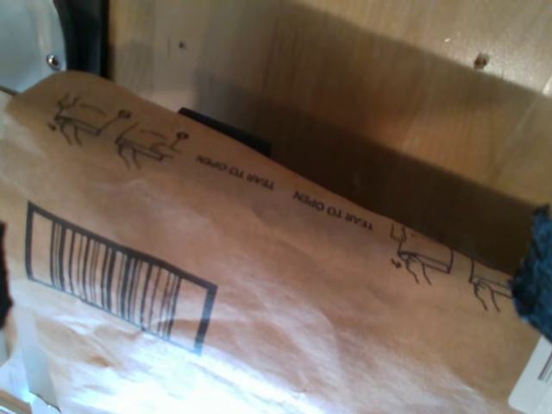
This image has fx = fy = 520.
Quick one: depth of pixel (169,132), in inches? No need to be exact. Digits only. 7
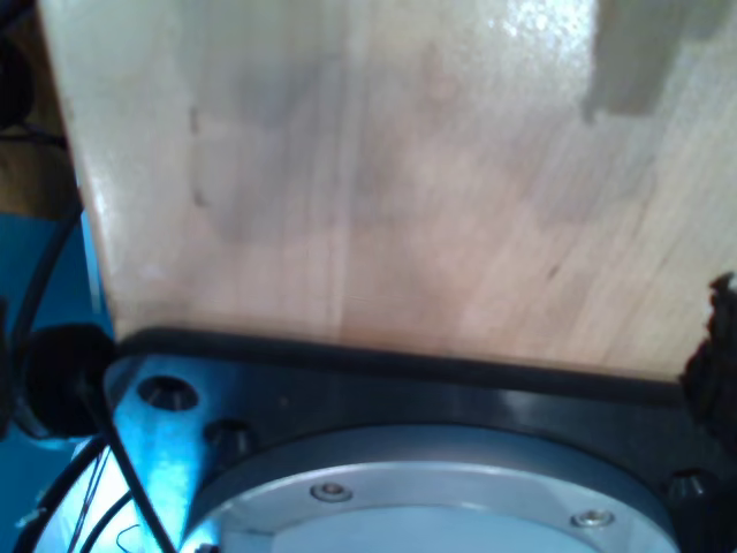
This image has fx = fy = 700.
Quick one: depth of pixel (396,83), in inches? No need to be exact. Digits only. 4
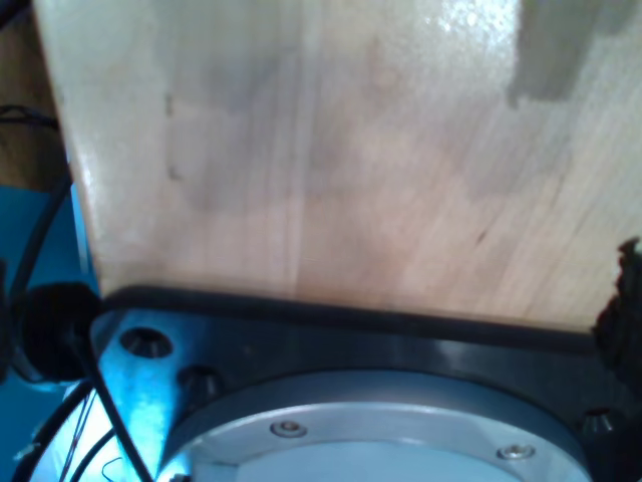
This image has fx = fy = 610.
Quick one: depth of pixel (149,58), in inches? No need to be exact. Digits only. 4
